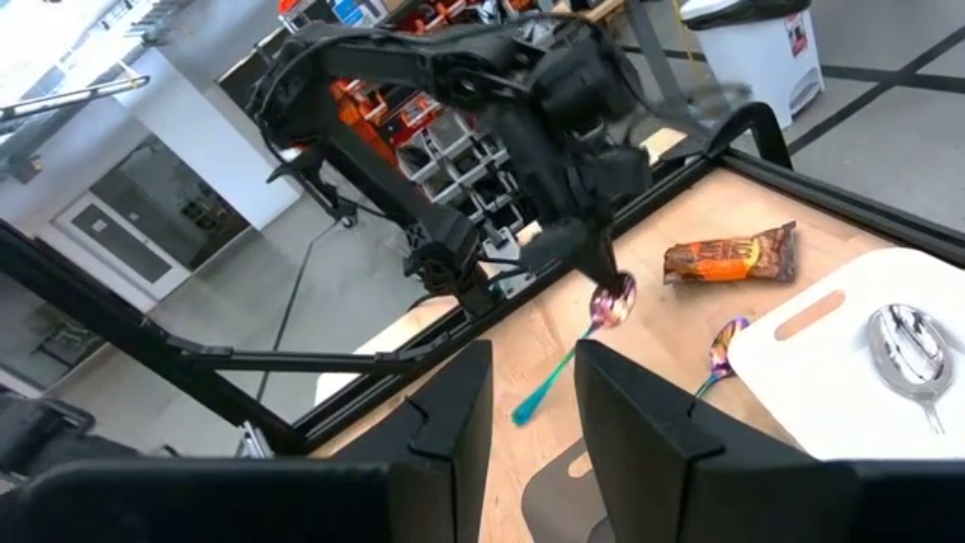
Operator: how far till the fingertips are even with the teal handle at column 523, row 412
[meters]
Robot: 0.352
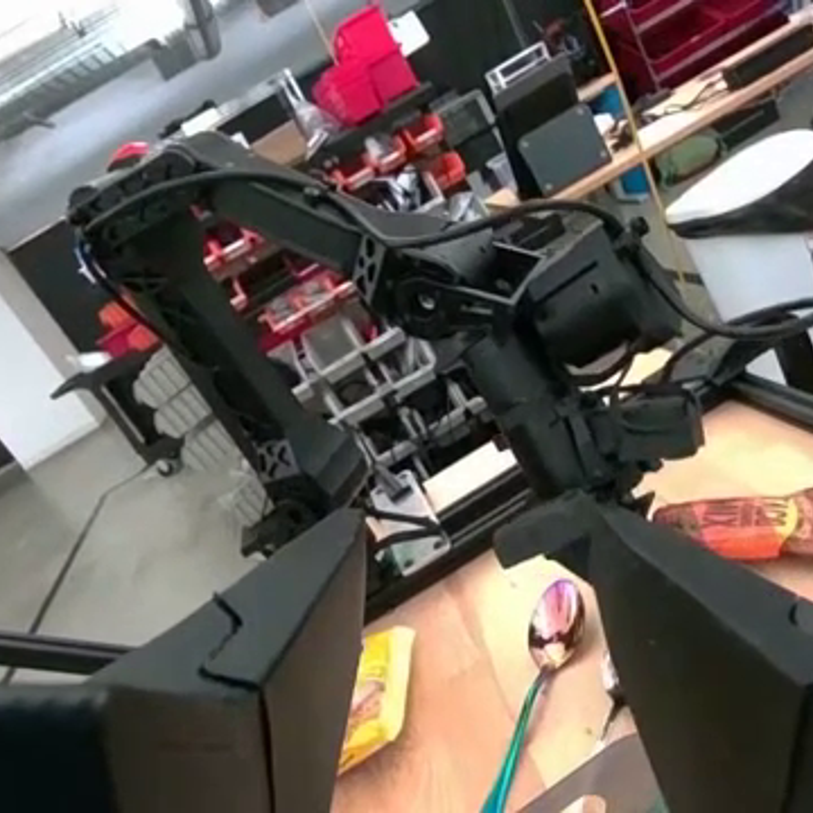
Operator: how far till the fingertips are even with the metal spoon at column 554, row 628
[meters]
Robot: 0.314
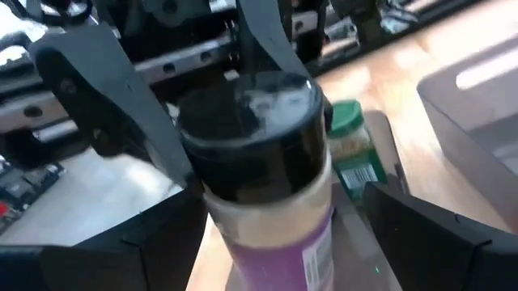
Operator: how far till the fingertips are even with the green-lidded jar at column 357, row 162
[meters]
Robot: 0.126
